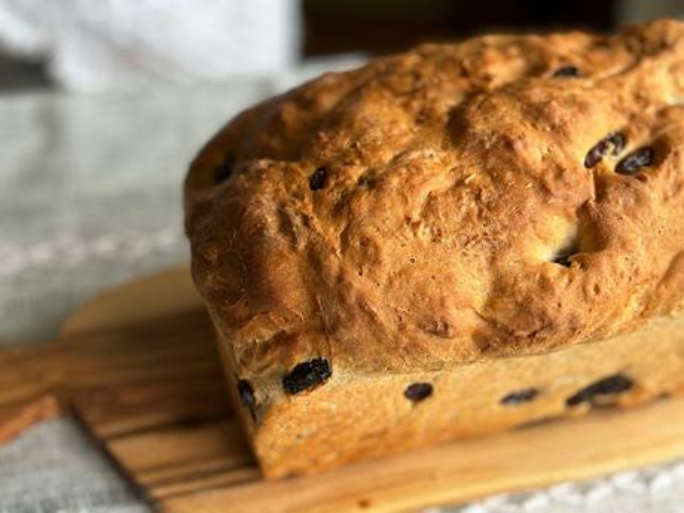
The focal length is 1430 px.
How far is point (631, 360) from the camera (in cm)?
40.4
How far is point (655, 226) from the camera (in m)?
0.371
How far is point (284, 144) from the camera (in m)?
0.396
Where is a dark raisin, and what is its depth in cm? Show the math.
Location: (601, 390)
Edges: (565, 402), (631, 379)
Size in pixels = √((631 - 565)² + (402 - 379)²) = 70 px
Actual size ≈ 2.0 cm
Distance from the camera = focal length · actual size / size in pixels = 1430 · 2.0 / 70 = 40.9 cm
